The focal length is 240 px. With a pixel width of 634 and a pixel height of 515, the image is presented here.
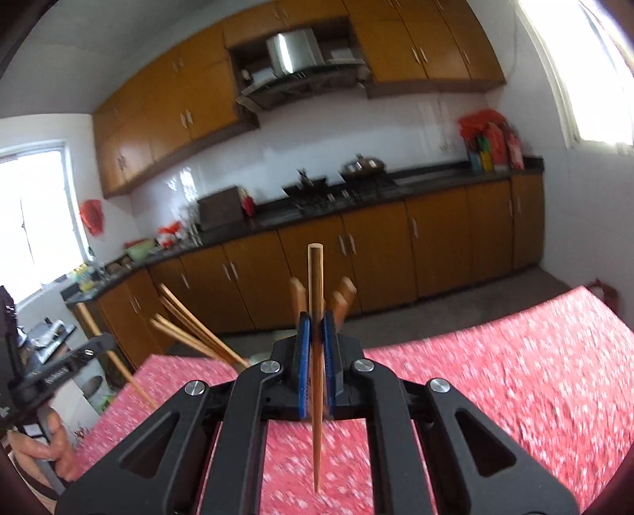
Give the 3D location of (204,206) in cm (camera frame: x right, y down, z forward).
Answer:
(-96.8, -44.2, 192.1)

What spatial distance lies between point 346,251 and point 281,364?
1.36m

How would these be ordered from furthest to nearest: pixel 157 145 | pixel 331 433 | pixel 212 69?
pixel 157 145 → pixel 212 69 → pixel 331 433

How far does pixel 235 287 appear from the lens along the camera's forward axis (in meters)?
1.57

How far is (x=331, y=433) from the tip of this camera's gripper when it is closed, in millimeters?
279

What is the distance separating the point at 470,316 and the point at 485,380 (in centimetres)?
117.3

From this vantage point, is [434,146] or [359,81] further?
[434,146]

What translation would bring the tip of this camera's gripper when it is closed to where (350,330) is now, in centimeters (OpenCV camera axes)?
(21.3, 42.8, 136.3)

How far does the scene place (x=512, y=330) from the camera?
0.35 m

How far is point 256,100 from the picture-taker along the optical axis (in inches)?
54.52

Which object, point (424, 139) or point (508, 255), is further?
point (424, 139)

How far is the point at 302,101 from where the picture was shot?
164.5 cm

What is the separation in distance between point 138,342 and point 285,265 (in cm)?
123.6

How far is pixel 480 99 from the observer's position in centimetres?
144.9

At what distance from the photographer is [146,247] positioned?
6.112 feet

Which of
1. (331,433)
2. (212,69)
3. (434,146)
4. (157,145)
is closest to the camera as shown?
(331,433)

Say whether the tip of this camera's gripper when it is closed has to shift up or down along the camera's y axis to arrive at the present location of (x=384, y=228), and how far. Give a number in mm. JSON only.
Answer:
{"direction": "up", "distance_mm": 201}

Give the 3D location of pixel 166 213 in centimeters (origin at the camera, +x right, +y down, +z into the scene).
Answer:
(-146.9, -42.9, 204.8)

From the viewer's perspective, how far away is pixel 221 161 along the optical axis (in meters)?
1.86

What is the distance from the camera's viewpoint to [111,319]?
3.783ft

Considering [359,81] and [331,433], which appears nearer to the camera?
[331,433]

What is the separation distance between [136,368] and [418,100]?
2.94 m

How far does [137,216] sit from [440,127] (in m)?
3.04

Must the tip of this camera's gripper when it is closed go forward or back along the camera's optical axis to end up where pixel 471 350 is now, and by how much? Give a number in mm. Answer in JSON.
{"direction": "forward", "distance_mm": 231}

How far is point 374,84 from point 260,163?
1.07 m

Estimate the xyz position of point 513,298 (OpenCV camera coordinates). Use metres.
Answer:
(1.290, 0.269, 1.206)

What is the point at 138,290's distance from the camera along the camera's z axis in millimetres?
1466
